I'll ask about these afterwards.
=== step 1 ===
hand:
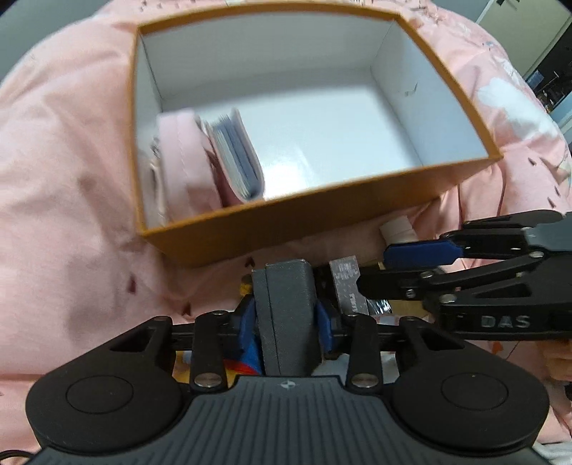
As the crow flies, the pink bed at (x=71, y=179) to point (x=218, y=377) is 5.7 in.
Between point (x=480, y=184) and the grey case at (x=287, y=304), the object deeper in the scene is point (x=480, y=184).
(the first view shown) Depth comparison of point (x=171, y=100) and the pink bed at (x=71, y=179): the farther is point (x=171, y=100).
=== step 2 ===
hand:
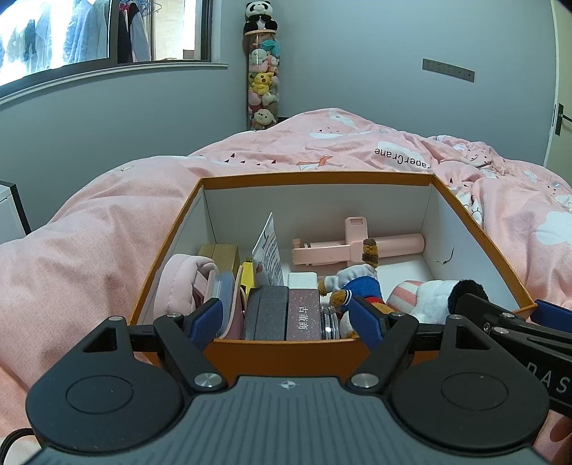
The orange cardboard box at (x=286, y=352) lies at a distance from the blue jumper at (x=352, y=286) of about 4.7 in.
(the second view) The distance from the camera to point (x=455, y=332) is 2.9 in.
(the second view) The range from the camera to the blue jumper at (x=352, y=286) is 9.6 in.
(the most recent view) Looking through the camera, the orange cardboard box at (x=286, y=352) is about 5.6 in away.
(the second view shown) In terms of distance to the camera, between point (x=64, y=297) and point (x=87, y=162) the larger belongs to point (x=87, y=162).
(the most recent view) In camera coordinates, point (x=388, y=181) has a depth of 12.2 in.
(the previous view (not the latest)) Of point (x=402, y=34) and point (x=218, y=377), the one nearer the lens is point (x=218, y=377).
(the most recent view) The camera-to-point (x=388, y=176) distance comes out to 12.0 in.
